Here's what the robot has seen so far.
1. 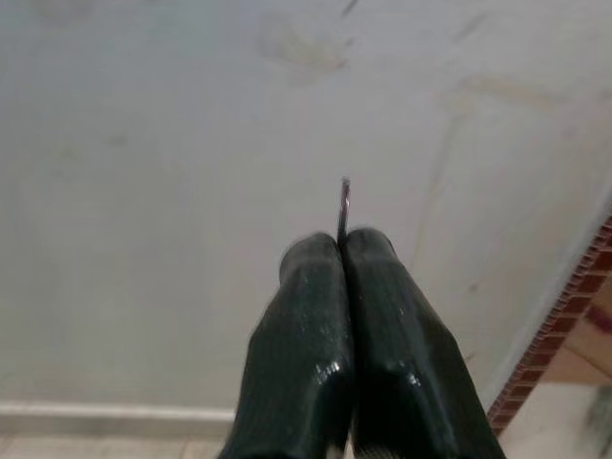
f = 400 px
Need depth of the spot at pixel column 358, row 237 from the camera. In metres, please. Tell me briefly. It's roughly 0.091 metres from the lens.
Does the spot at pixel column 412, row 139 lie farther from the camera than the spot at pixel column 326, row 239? Yep.
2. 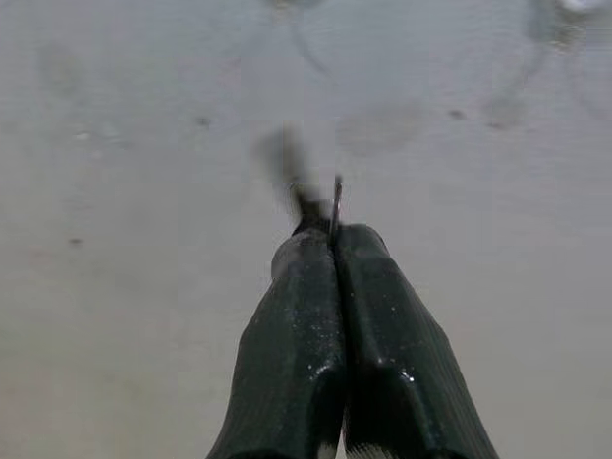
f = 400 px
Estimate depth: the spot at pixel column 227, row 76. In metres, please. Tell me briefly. It's about 0.392 metres away.
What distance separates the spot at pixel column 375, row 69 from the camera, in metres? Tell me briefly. It's 0.355 metres away.
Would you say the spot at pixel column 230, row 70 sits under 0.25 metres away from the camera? Nope.
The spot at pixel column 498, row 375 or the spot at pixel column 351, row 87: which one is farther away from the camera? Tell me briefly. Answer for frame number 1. The spot at pixel column 498, row 375 is more distant.
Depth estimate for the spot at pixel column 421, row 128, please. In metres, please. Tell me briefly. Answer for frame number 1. I'd estimate 0.593 metres.
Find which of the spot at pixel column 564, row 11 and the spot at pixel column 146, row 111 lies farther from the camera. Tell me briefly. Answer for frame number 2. The spot at pixel column 146, row 111 is further away.
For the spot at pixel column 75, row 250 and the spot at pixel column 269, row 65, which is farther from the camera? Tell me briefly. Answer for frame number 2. Probably the spot at pixel column 75, row 250.
